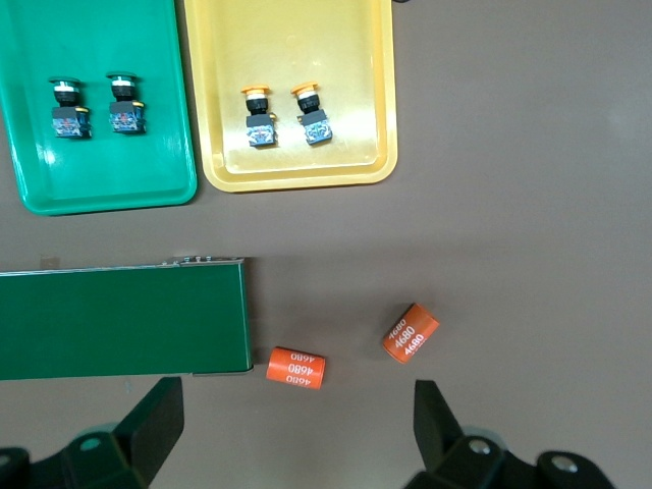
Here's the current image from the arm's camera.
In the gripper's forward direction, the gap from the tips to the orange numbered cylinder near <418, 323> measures 38.7 cm.
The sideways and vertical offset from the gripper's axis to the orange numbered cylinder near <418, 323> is 14.2 cm to the right and 9.6 cm down.
